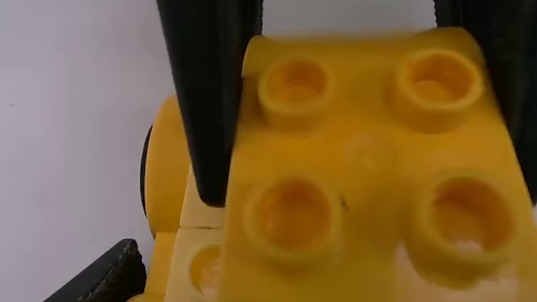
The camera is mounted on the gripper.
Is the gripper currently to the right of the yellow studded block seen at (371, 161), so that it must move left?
no

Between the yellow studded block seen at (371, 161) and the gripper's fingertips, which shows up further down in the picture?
the gripper's fingertips

